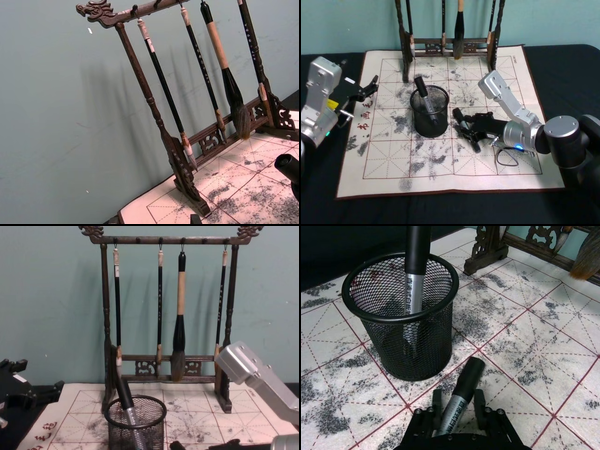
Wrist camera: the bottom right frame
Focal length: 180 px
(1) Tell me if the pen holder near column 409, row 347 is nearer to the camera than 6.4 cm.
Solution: No
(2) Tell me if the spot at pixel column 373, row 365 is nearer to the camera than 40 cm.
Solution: Yes
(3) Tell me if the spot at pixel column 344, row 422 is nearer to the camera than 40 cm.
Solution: Yes
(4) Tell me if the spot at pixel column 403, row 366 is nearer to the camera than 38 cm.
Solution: Yes
